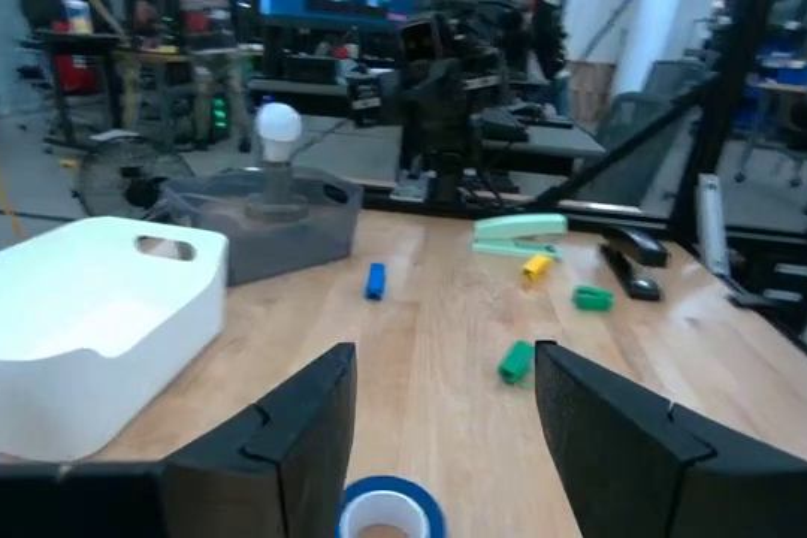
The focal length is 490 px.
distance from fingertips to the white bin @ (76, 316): 41.5 centimetres.
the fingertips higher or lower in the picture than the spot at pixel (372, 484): Higher.
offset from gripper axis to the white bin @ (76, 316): 28.7 centimetres left and 11.9 centimetres down.
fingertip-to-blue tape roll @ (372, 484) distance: 17.6 centimetres.
